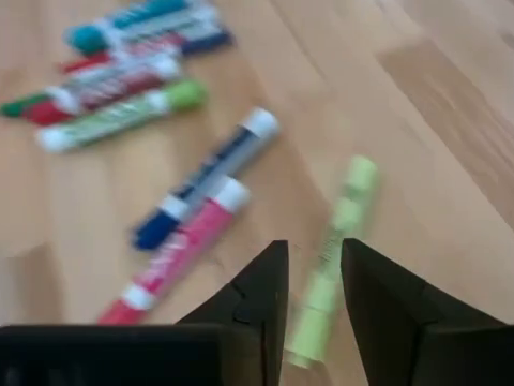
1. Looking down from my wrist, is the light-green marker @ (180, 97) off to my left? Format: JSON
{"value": true}
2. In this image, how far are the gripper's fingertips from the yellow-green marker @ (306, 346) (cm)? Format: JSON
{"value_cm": 8.4}
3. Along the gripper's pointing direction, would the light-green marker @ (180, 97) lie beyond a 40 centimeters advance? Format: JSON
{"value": false}
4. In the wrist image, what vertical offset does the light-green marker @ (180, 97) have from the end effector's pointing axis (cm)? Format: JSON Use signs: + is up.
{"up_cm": 3.7}
